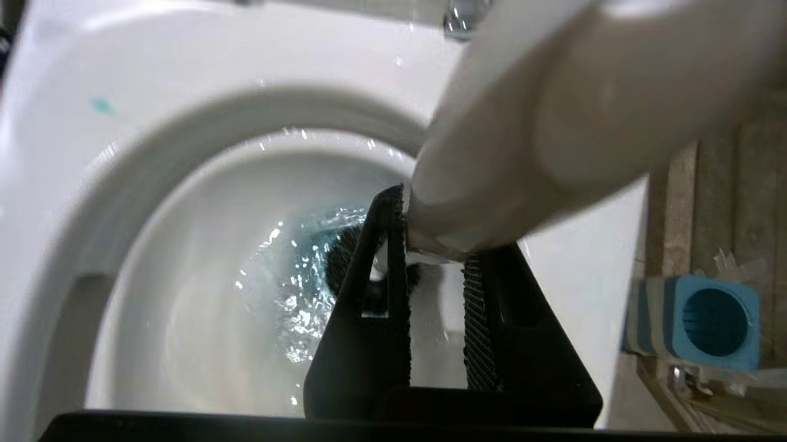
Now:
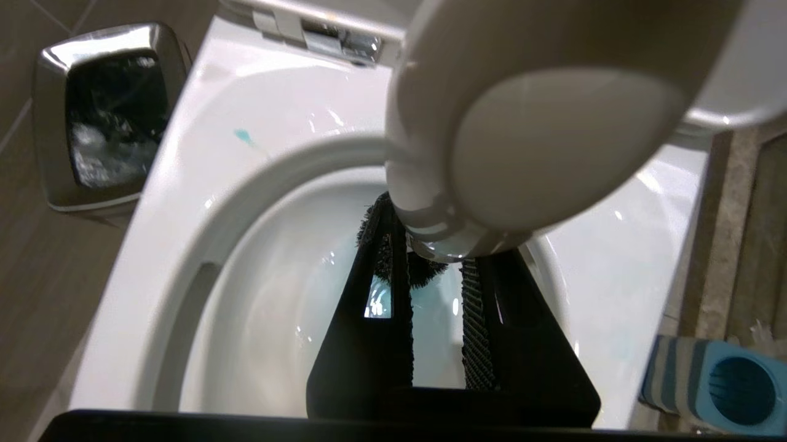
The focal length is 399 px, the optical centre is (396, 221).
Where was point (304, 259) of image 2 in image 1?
[226, 254]
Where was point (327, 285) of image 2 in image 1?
[261, 280]
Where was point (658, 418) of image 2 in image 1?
[636, 362]
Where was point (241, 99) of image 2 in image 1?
[94, 60]
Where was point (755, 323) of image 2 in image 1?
[718, 252]
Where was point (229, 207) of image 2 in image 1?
[99, 200]
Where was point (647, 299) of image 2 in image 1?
[619, 240]
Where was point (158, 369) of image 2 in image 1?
[30, 421]
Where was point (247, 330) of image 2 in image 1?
[167, 348]
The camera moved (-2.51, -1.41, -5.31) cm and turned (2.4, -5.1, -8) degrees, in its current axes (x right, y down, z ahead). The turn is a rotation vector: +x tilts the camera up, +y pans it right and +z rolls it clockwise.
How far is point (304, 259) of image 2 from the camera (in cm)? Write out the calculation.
Match in image 1: (226, 254)
Lens distortion: small
With the camera's turn undone = (226, 254) rotated by (-2.4, 5.1, 8) degrees = (262, 249)
Parallax in x = 262 − 304 = -42 px
Pixels from centre = 262 − 396 = -134 px
Depth = (focal length × move right − pixels from centre × move ahead) / parallax = (399 × (-2.51) − (-134) × (-5.31)) / (-42) = (-1001.49 − 711.54) / (-42) = -1713.03 / (-42) = 40.8 cm
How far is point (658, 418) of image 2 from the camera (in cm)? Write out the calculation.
Match in image 1: (636, 362)
Lens distortion: small
With the camera's turn undone = (636, 362) rotated by (-2.4, 5.1, 8) degrees = (667, 427)
Parallax in x = 667 − 658 = 9 px, too small to triangulate
Depth ≈ 62.4 cm
